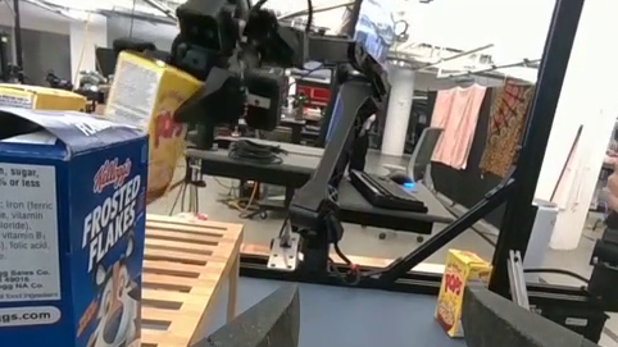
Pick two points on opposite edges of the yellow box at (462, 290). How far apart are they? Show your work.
True size ≈ 13.1 cm
Edge pixels: (453, 335), (471, 253)
Apparent size = √((471 − 453)² + (335 − 253)²) = 84 px
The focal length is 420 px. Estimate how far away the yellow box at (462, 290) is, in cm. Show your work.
Distance = focal length × true size / apparent size = 420 × 13.1 / 84 = 65.5 cm
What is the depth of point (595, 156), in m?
3.900
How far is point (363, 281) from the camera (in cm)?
77.5
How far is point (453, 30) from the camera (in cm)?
508.9
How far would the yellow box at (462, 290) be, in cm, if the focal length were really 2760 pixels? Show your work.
Distance = focal length × true size / apparent size = 2760 × 13.1 / 84 = 430.4 cm
